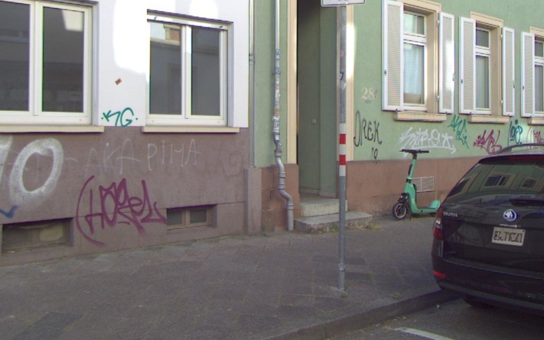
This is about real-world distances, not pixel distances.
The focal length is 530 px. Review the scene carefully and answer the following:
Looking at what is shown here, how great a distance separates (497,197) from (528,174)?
0.29 meters

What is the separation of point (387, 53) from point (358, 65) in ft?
2.47

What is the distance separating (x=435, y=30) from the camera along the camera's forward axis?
33.9 feet

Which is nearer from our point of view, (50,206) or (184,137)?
(50,206)

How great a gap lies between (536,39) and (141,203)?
11.4m

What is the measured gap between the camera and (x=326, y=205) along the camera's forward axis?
8539 millimetres

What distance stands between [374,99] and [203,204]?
378 centimetres

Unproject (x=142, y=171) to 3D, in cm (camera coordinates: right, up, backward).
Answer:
(-161, -3, -648)

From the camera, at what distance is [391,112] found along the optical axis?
9602 mm

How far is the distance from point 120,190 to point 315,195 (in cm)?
402

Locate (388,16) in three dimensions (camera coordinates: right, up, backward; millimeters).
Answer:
(2034, 2616, -9393)

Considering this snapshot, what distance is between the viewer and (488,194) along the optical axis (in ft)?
14.0

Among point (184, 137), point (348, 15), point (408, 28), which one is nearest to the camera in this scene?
point (184, 137)

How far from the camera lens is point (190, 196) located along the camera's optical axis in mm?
6949

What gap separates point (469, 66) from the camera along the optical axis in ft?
36.7

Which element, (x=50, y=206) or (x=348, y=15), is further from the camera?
(x=348, y=15)

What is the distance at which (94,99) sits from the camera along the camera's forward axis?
6.02m

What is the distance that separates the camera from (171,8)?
21.7ft

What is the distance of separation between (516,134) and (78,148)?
34.0 ft

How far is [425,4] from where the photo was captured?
10137 millimetres

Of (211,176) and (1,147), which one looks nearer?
(1,147)

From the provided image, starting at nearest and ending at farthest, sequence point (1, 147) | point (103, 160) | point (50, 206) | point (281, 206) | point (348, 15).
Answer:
point (1, 147), point (50, 206), point (103, 160), point (281, 206), point (348, 15)

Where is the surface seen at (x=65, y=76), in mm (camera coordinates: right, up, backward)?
(-4027, 1734, -9903)
